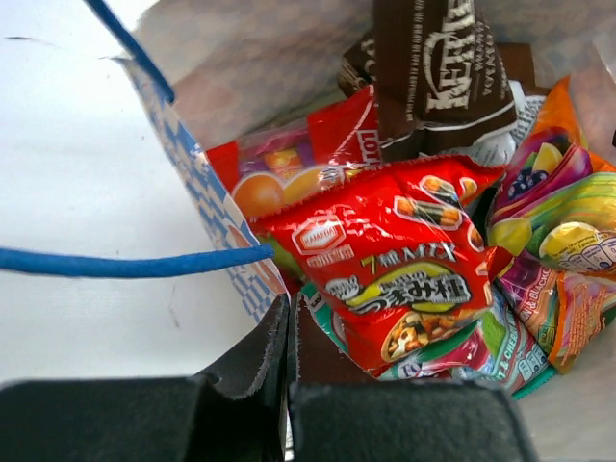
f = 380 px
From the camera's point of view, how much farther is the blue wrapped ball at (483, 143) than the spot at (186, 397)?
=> I can't find the blue wrapped ball in this picture.
